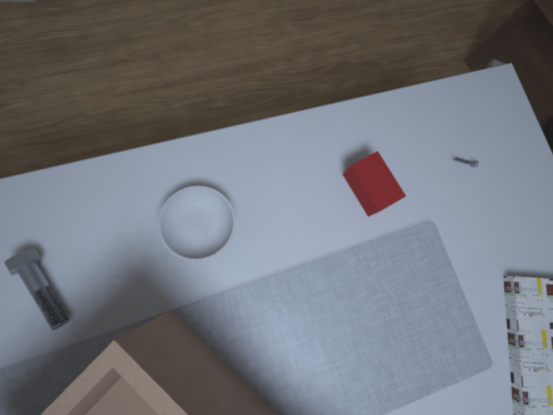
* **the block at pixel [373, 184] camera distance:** 40.3 centimetres
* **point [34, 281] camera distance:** 36.1 centimetres
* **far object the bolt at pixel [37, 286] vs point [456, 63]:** point [456, 63]
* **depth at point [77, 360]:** 36.9 centimetres
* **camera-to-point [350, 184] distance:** 43.7 centimetres
